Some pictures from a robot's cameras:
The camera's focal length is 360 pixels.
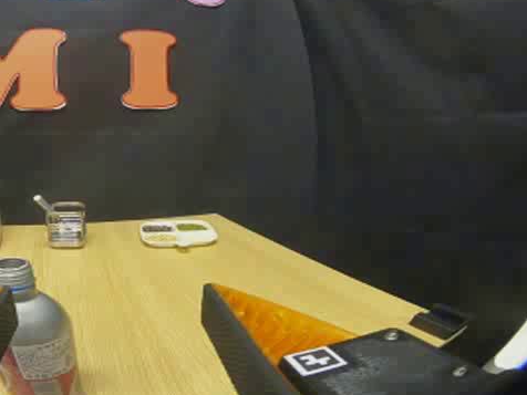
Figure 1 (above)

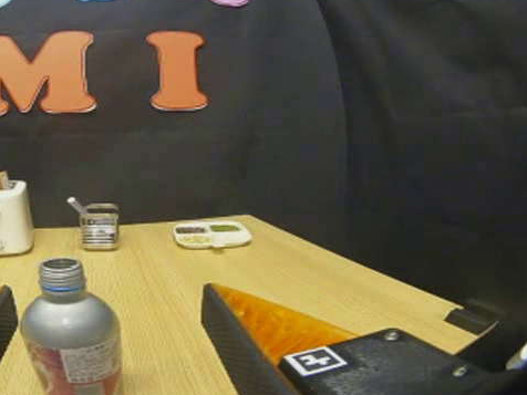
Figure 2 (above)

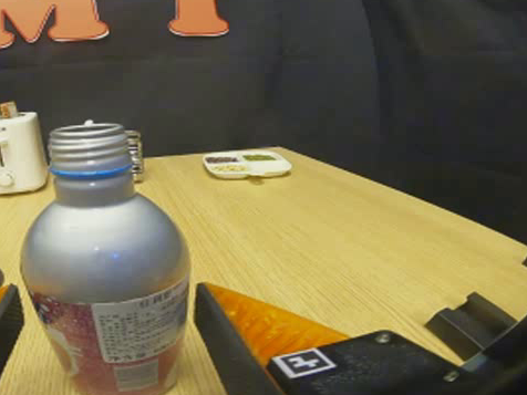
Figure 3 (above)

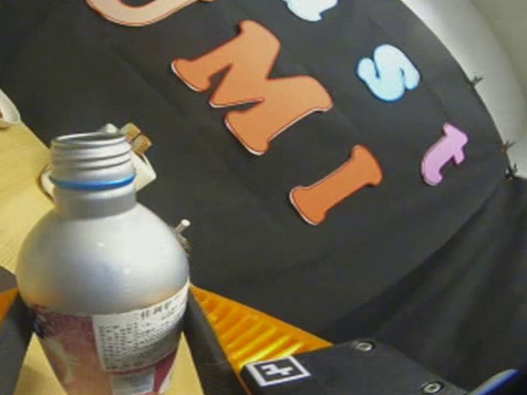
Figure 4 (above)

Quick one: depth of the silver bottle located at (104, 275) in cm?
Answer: Roughly 10.3 cm.
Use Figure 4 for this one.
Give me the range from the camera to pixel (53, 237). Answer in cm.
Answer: Roughly 10.3 cm.
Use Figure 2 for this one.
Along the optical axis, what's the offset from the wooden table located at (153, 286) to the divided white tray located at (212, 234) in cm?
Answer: Roughly 24.2 cm.
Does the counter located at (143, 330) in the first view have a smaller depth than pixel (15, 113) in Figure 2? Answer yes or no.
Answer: Yes.
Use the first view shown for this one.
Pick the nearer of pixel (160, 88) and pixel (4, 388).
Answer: Pixel (4, 388).
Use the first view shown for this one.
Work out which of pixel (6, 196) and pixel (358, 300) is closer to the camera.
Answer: Pixel (358, 300).
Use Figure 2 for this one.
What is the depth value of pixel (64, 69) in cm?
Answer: Roughly 78.4 cm.
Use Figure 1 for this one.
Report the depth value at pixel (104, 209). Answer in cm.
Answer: Roughly 89.4 cm.
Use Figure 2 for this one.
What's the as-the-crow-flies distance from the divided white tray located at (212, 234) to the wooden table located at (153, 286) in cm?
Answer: Roughly 25.9 cm.
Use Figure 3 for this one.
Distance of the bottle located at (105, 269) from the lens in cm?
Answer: Roughly 11.3 cm.
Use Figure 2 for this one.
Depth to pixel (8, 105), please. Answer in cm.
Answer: Roughly 73.2 cm.
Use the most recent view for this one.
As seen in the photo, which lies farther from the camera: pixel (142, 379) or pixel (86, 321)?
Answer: Pixel (142, 379).
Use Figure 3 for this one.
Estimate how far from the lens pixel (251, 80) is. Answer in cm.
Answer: Roughly 89.9 cm.
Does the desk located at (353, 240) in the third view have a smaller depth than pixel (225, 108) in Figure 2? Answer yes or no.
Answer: Yes.
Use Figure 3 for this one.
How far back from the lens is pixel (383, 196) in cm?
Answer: Roughly 59.0 cm.
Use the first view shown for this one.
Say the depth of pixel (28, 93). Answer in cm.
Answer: Roughly 74.0 cm.
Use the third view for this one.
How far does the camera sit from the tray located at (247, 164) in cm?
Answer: Roughly 71.9 cm.
